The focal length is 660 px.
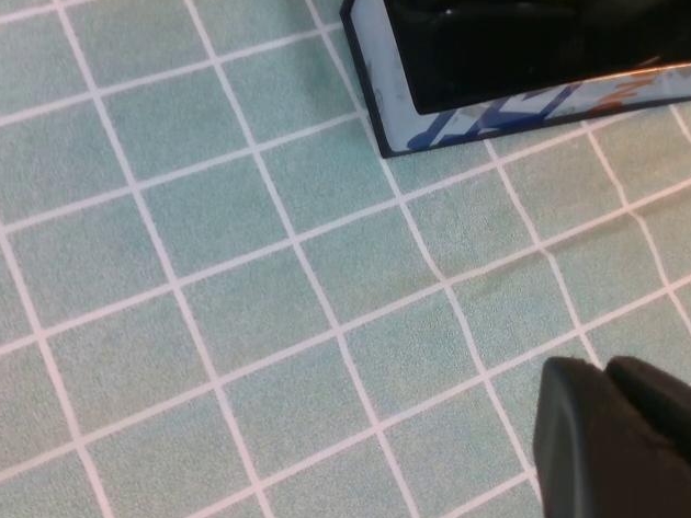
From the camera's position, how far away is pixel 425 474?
24.4 cm

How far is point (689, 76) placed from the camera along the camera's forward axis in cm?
28.4

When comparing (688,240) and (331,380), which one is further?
(688,240)

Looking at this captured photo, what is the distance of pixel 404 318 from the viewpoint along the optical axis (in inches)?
10.11

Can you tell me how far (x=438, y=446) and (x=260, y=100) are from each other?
5.97 inches

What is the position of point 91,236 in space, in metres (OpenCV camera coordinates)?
(-0.091, -0.008, 0.241)

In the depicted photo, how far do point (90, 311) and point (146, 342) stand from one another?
0.022 meters

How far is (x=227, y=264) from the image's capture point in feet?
0.815

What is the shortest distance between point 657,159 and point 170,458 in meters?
0.241

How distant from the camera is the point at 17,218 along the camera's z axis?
23.7 cm

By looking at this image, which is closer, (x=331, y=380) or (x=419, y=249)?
(x=331, y=380)

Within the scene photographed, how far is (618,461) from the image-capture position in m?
0.075

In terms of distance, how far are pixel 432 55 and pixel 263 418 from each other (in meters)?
0.146

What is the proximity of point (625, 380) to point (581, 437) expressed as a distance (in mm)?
23

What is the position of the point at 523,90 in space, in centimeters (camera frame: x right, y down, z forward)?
(6.6, -6.3, 25.1)

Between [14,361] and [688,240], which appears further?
[688,240]

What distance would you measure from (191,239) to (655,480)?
0.659ft

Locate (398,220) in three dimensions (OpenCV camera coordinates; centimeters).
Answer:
(2.1, -1.5, 26.7)

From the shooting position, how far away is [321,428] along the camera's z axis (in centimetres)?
24.0

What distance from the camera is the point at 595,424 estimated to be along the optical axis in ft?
0.279

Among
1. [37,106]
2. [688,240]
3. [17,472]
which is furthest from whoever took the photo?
[688,240]

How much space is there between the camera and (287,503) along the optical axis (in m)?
0.231

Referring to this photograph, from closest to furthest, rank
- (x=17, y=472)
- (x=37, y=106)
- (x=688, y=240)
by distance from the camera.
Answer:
(x=17, y=472) < (x=37, y=106) < (x=688, y=240)
